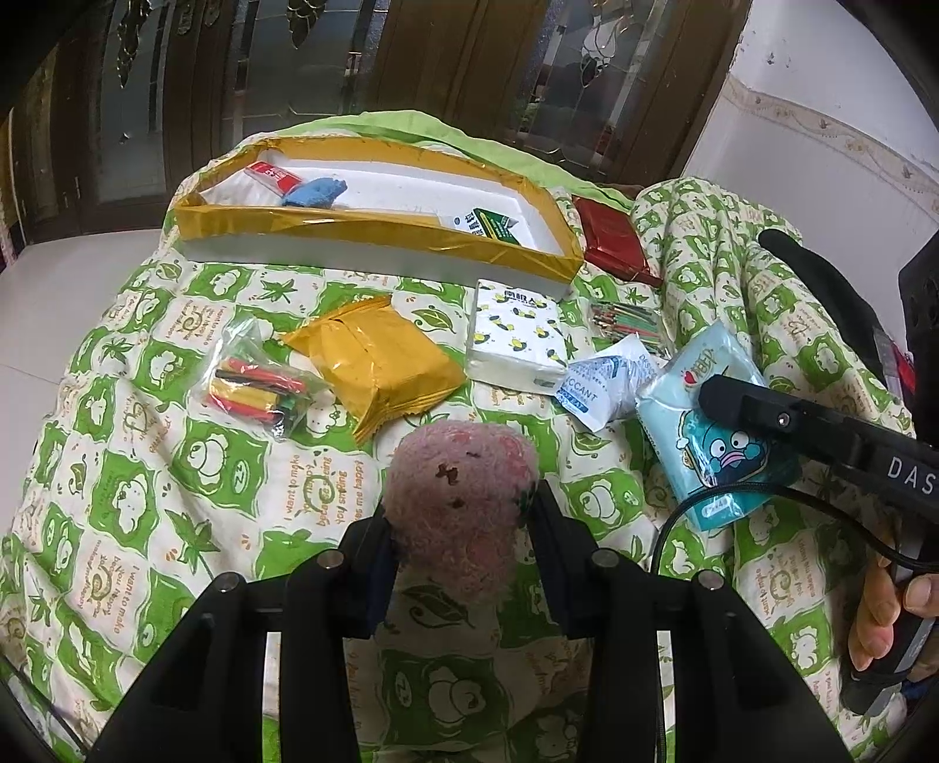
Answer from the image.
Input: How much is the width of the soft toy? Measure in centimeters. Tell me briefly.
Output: Approximately 4.0 centimeters.
